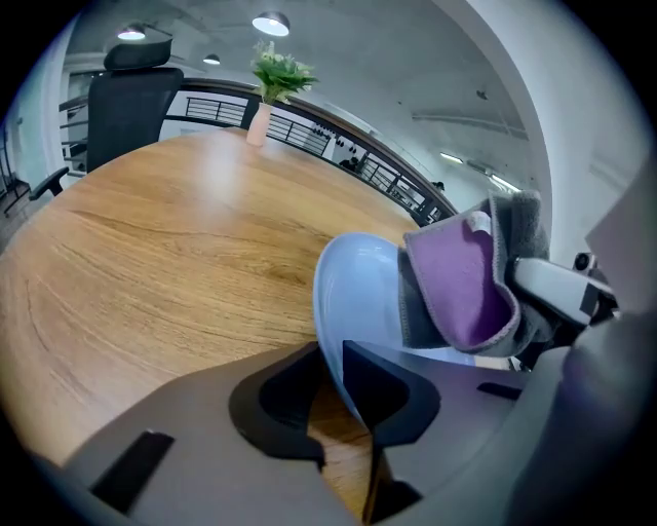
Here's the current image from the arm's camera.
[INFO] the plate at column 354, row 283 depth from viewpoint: 6 inches
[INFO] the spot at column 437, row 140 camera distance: 147 inches
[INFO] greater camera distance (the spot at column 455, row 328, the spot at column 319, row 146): the spot at column 319, row 146
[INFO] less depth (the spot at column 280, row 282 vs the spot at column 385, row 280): the spot at column 280, row 282
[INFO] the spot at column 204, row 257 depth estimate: 5 inches
